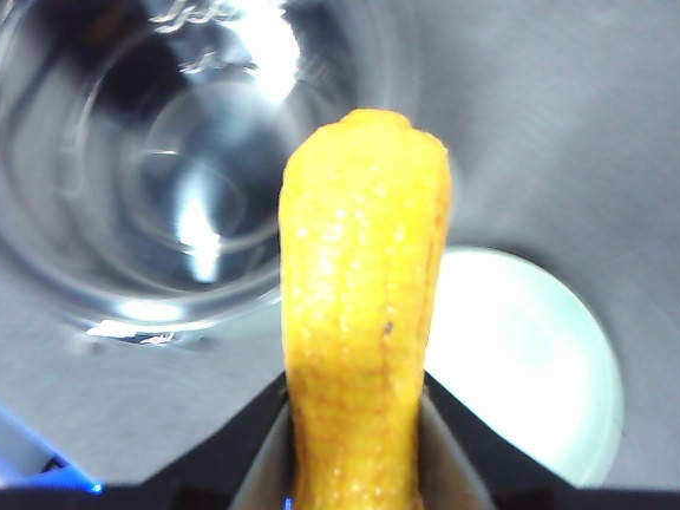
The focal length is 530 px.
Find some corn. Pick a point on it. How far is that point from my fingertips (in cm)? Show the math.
Where the fingertips would meet: pixel (354, 384), depth ≈ 13.4 cm
Corn: pixel (365, 318), depth ≈ 10.3 cm
Ahead = object depth - fingertip depth = 10.3 - 13.4 = -3.1 cm
Right of the fingertips ≈ 0.2 cm
Down from the fingertips ≈ -1.9 cm
Total distance = √(ahead² + right² + down²) = √((-3.1)² + 0.2² + (-1.9)²) = 3.6 cm
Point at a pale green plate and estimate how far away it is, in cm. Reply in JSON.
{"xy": [522, 366], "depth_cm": 38.1}
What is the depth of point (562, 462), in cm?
37.2
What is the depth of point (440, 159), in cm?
11.2
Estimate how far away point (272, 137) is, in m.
0.368
